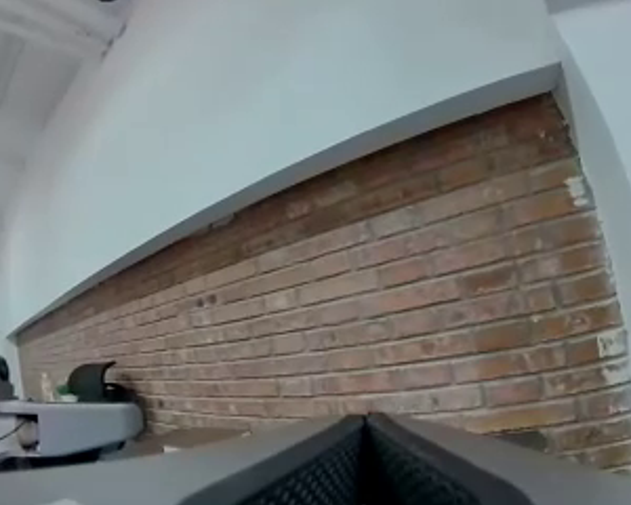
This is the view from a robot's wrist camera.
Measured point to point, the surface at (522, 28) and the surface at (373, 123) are 33cm apart.
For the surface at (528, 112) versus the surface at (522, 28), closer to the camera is the surface at (522, 28).
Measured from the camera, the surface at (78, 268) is 138cm away.
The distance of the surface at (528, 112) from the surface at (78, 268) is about 182cm.
